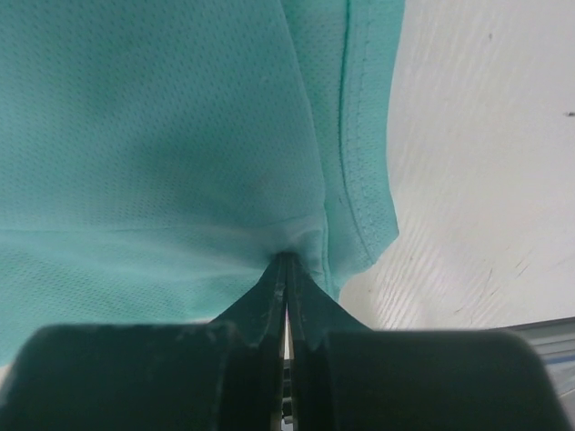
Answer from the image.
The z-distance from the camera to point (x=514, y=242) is 6.5 in.
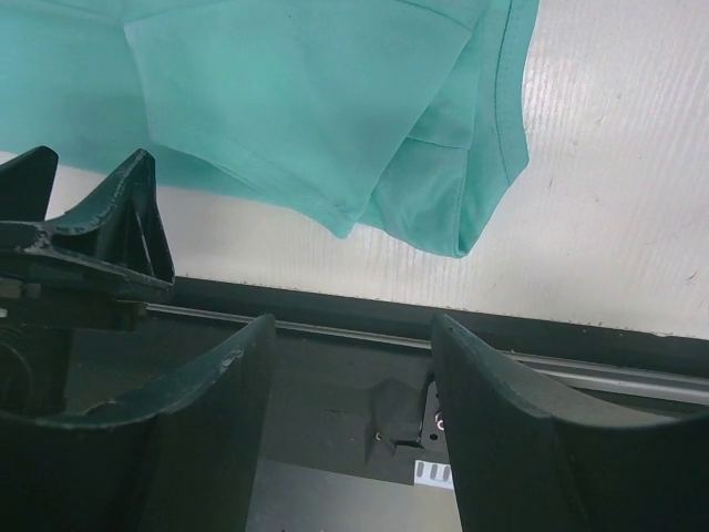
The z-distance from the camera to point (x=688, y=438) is 1.5 in.
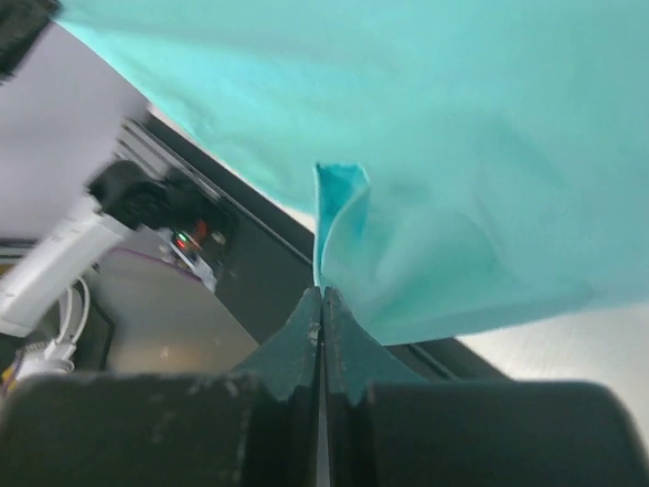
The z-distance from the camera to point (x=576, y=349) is 13.2 in.
